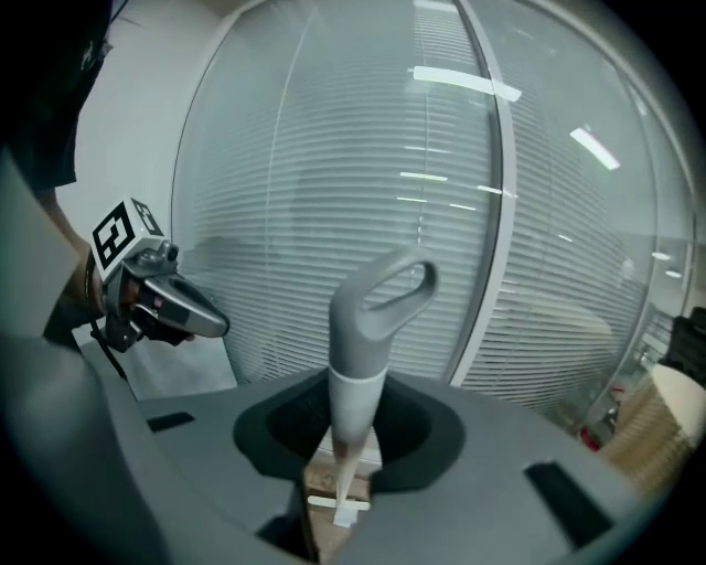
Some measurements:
Operator: Quick one: the surface at (303, 310) or the surface at (400, 144), which is farther out from the camera?
Robot: The surface at (303, 310).
Operator: distance from camera to the surface at (309, 275)? A rough figure will do. Spell it out.
Robot: Forty centimetres.
Operator: depth of the surface at (357, 299)
A rough figure will do. Spell it out.
Robot: Seven centimetres.
Operator: What distance is the surface at (284, 193) from the camera at? A rough figure will do. Spell it out.
Robot: Thirty-six centimetres.
Operator: Say the depth of the surface at (302, 198). A rough figure will do. Spell it out.
Robot: Thirty-five centimetres.
Operator: distance from camera to the surface at (394, 211)? A rough figure will do. Spell it out.
Robot: Thirty-two centimetres.
